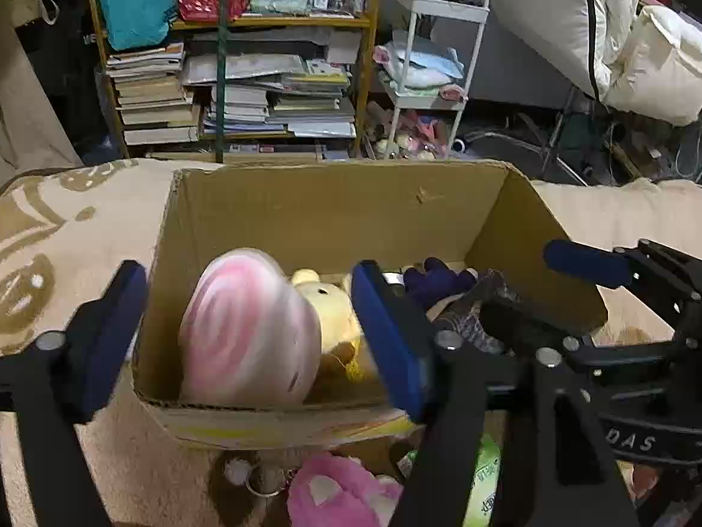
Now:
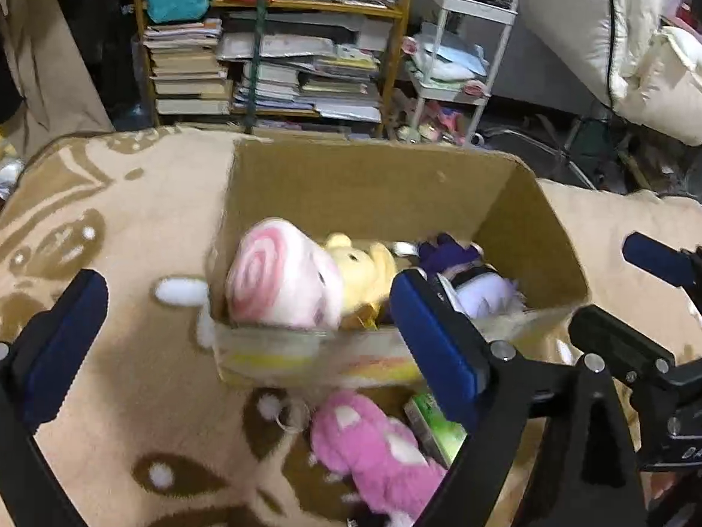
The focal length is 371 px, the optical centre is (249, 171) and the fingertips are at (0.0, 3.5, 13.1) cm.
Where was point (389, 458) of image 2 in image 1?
out of view
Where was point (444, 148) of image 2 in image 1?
[424, 161]
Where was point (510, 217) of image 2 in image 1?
[505, 231]
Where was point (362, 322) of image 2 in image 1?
[343, 364]
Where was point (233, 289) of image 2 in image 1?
[189, 340]
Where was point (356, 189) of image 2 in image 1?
[323, 216]
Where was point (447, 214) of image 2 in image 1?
[433, 234]
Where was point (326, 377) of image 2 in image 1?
[303, 438]
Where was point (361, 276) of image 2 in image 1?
[335, 312]
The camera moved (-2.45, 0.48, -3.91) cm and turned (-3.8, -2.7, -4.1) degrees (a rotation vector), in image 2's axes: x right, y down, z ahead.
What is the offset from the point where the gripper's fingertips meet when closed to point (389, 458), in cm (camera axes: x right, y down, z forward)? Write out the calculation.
Match in image 1: out of view, so can't triangulate
Estimated depth ≈ 14.6 cm
Right of the camera ≈ 7.7 cm
Down from the camera ≈ 15.8 cm
From the fingertips = (right, down, depth) − fingertips = (7.7, 15.8, 14.6) − (0.0, 3.5, 13.1) = (7.7, 12.3, 1.5) cm
If I closed now, would that point be between the fingertips? no
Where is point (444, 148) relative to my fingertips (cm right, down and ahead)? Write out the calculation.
Match in image 1: (424, 161)
Lens distortion: too large to triangulate
Estimated depth ≈ 25.9 cm
Right of the camera ≈ 15.1 cm
Down from the camera ≈ -1.8 cm
From the fingertips = (right, down, depth) − fingertips = (15.1, -1.8, 25.9) − (0.0, 3.5, 13.1) = (15.1, -5.3, 12.8) cm
If I closed now, would that point be between the fingertips? no
